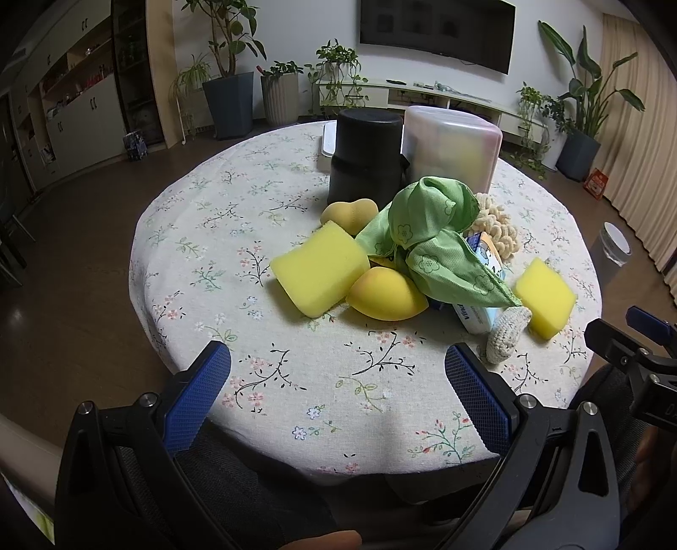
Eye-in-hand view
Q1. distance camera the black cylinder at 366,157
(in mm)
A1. 238 mm.

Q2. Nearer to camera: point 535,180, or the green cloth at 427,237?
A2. The green cloth at 427,237.

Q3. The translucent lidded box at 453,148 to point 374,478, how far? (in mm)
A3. 295 mm.

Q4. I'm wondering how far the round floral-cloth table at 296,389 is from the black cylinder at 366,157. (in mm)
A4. 214 mm.

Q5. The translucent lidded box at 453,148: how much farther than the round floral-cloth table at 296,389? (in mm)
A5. 68 mm.

